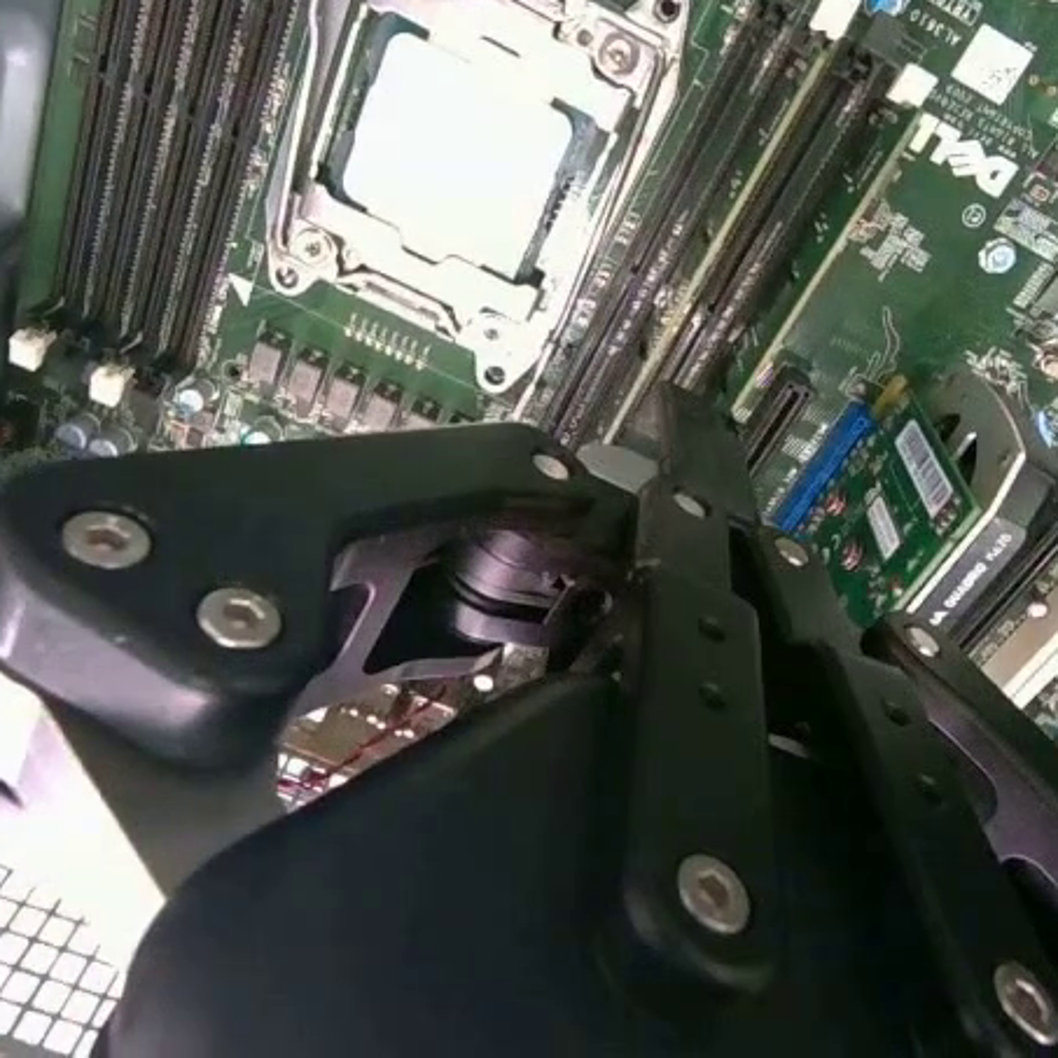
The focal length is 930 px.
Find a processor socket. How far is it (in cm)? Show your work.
Location: (475, 117)
Edges: (290, 120), (622, 197)
Span in pixels = √((622 - 290)² + (197 - 120)²) = 341 px
Real span ≈ 7.6 cm
Depth = focal length · real span / span in pixels = 930 · 7.6 / 341 = 20.7 cm
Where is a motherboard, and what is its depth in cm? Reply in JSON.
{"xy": [993, 218], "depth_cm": 21.0}
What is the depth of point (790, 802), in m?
0.09
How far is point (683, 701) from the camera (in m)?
0.08
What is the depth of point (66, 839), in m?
0.07
